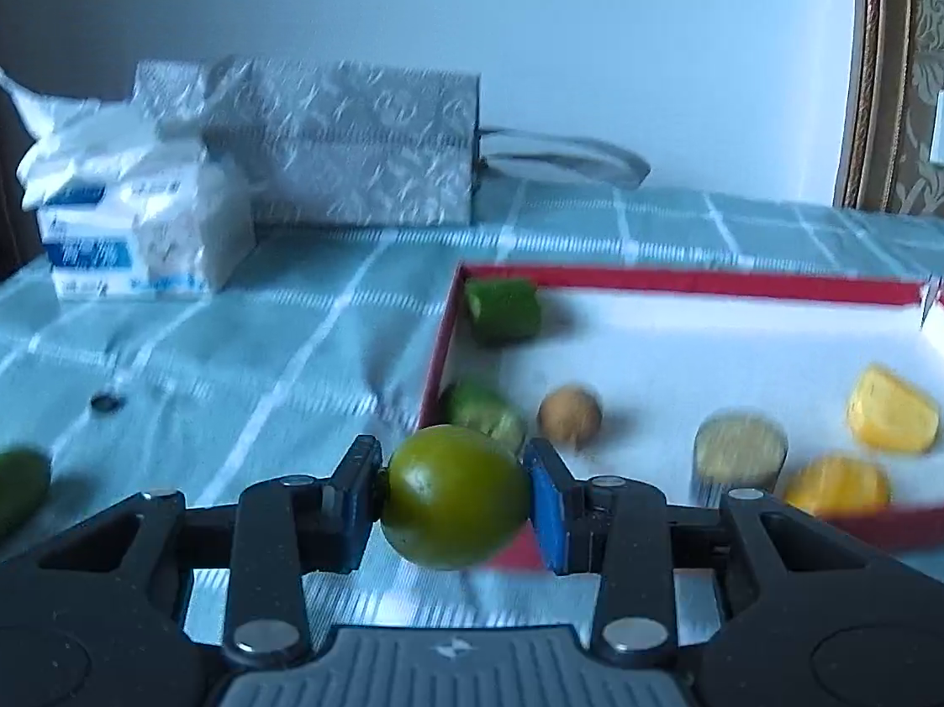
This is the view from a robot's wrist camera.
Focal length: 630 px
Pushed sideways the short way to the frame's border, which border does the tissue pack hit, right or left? left
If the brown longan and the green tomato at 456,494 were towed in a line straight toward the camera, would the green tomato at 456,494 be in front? yes
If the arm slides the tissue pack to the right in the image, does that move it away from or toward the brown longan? toward
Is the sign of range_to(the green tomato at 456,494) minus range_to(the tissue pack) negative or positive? negative
